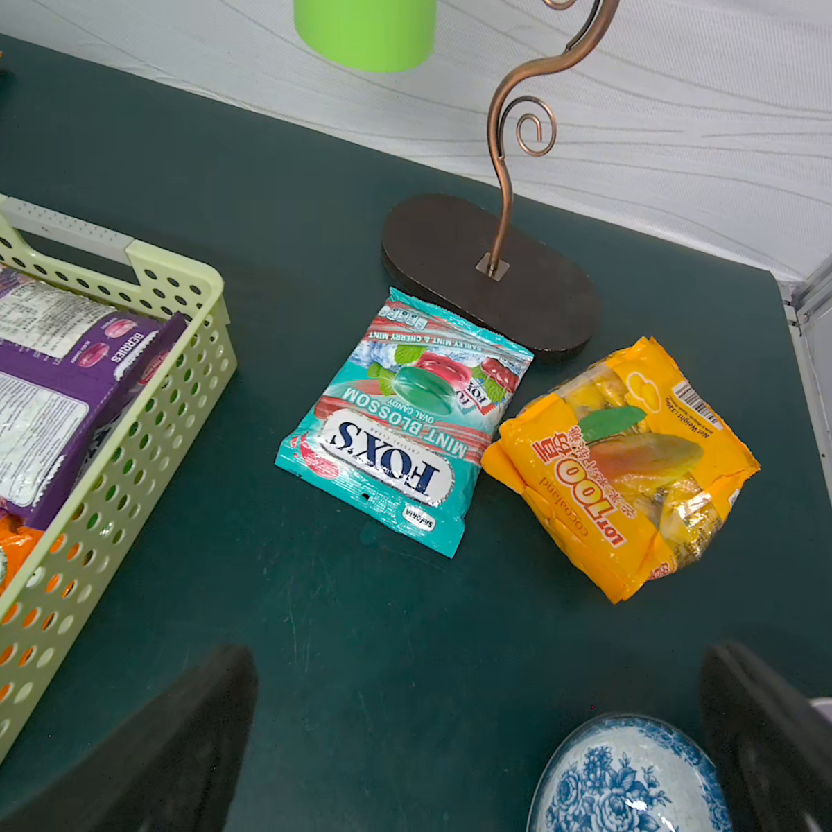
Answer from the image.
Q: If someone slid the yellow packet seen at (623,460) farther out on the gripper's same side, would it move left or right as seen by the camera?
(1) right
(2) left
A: 1
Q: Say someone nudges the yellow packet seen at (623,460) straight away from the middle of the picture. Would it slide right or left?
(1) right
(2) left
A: 1
